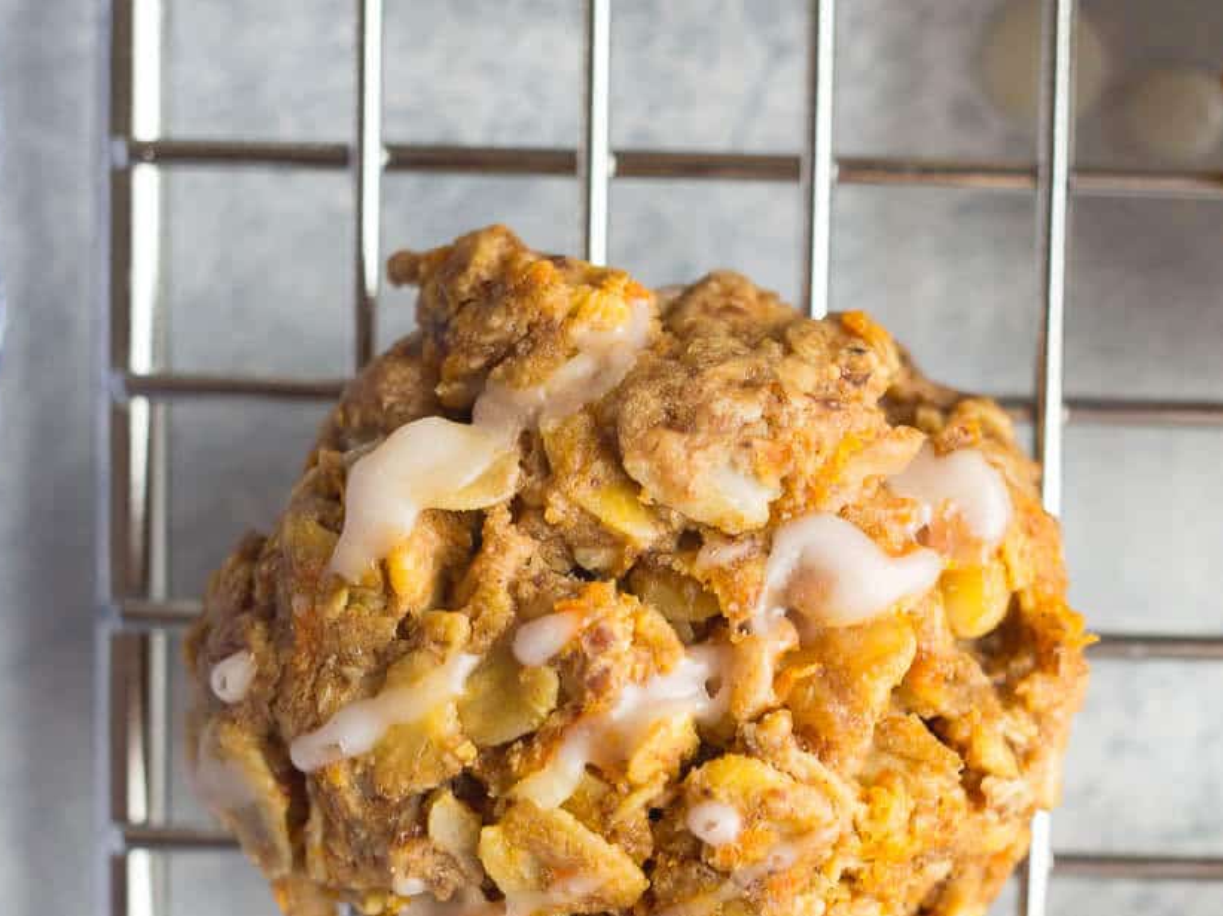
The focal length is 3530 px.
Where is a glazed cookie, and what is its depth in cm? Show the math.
Pixel: (644, 672)
Opposite edges: (238, 552), (1051, 800)
Span in pixels = sqrt((1051 - 238)^2 + (800 - 552)^2) = 850 px
Physical span: about 5.7 cm
Depth = focal length * physical span / span in pixels = 3530 * 5.7 / 850 = 23.7 cm
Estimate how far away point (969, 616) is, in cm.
23.9
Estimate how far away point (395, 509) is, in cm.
23.6
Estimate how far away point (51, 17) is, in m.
0.278
